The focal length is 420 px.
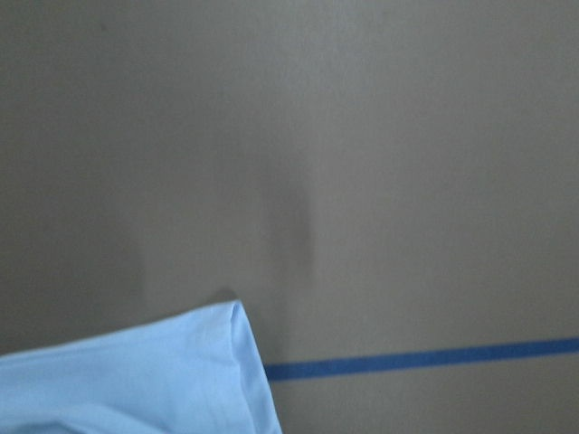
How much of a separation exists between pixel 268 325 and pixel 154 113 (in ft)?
0.415

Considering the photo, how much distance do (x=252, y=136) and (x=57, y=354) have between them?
147 mm

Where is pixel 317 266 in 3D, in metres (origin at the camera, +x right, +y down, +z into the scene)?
(0.014, 0.028, 0.229)

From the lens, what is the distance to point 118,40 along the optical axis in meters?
0.213

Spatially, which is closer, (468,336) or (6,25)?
(6,25)

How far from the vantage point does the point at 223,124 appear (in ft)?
0.725

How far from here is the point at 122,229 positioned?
0.212 meters

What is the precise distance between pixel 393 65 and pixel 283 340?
0.165 meters

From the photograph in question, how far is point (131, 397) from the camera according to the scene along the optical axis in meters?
0.212

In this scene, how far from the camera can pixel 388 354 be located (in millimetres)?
235

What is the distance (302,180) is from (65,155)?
0.396 feet

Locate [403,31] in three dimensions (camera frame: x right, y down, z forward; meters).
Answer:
(0.064, -0.105, 0.239)

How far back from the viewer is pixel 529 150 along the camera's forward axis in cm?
25.2

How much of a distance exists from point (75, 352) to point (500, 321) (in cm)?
23.5

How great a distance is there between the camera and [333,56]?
0.232m

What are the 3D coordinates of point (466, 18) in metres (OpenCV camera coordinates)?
(0.103, -0.116, 0.246)

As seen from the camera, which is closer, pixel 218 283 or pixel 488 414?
pixel 218 283

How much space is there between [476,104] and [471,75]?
0.017 meters

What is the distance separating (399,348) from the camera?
0.776 ft

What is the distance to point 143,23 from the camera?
21.5cm

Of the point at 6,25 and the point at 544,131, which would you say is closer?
the point at 6,25
